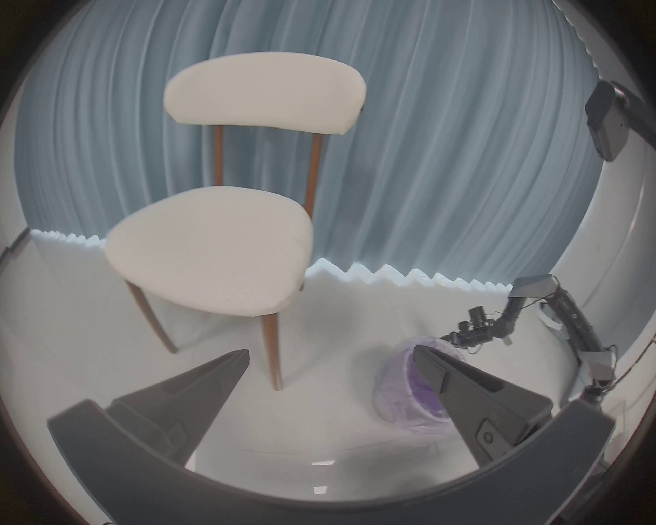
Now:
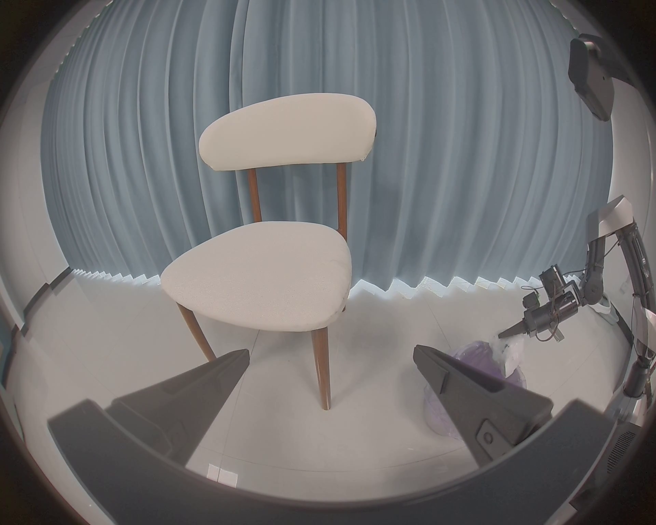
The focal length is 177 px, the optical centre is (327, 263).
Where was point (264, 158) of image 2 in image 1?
[234, 115]
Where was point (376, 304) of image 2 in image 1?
[334, 285]
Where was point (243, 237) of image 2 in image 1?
[198, 202]
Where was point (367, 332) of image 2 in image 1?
[322, 314]
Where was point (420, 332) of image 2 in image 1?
[376, 318]
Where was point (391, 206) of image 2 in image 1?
[363, 189]
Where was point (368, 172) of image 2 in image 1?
[345, 150]
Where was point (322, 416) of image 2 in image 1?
[274, 397]
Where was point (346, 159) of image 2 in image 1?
[325, 131]
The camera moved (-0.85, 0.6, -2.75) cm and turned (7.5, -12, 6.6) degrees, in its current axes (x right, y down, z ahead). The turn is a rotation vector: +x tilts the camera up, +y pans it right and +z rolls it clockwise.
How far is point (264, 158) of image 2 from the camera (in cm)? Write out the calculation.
Match in image 1: (234, 115)
Lens distortion: too large to triangulate
Depth: about 40.4 cm
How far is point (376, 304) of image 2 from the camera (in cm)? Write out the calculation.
Match in image 1: (334, 285)
Lens distortion: small
With the camera's turn undone = (334, 285) rotated by (-7.5, 12, -6.6) degrees = (377, 307)
Disparity in y = 307 - 304 = 3 px, too small to triangulate
Depth: about 84.4 cm
